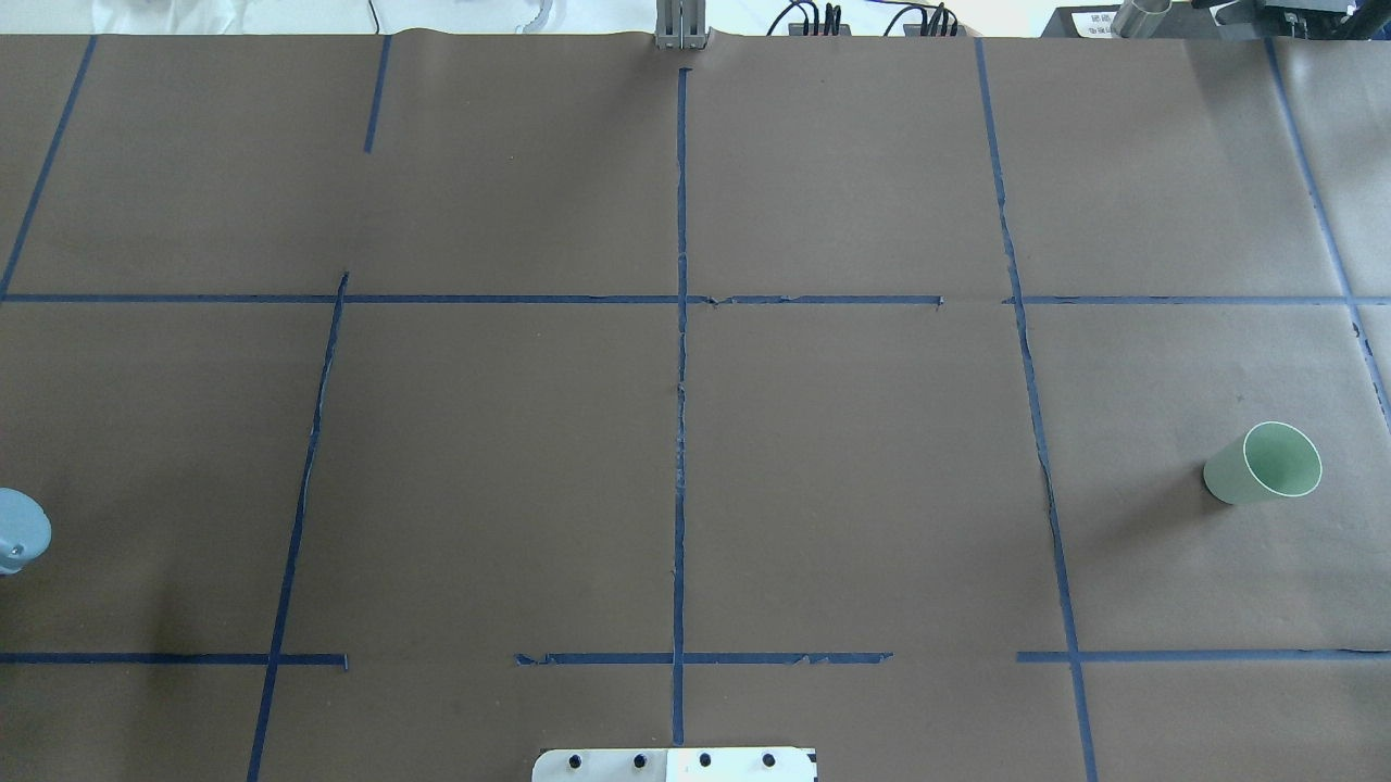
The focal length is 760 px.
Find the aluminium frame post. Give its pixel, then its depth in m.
(679, 24), 0.989 m
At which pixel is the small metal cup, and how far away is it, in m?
(1136, 19), 1.076 m
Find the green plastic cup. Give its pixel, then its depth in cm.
(1272, 459), 79.7 cm
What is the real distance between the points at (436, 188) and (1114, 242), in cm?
84.0
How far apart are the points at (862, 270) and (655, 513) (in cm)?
37.8
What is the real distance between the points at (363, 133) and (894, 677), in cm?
90.8
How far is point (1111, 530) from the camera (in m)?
0.803
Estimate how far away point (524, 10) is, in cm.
120.1
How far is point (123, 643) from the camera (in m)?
0.756
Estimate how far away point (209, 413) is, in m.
0.842
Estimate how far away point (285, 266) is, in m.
0.906
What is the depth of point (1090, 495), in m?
0.819
